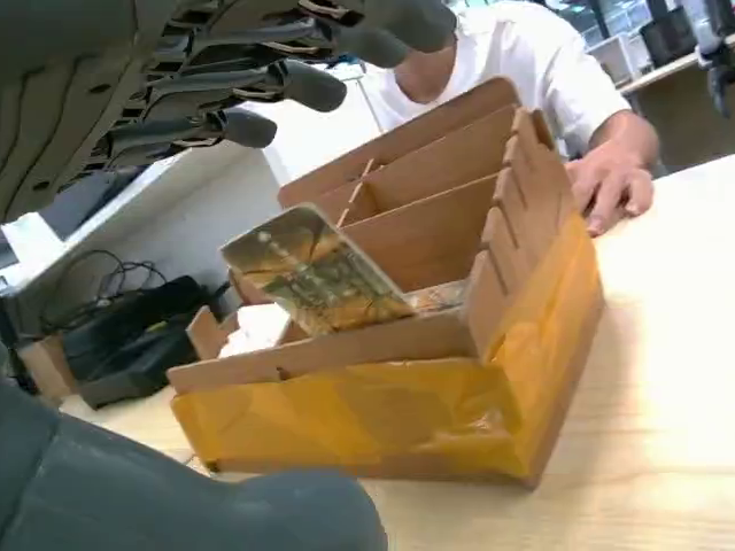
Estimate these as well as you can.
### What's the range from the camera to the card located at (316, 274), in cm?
about 17.4 centimetres

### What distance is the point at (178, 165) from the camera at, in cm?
about 50.9 centimetres

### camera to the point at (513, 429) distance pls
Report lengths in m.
about 0.165 metres

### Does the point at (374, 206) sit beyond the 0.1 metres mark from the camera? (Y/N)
Y

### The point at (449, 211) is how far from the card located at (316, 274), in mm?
about 79 millimetres

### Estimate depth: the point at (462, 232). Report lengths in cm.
about 22.6 centimetres

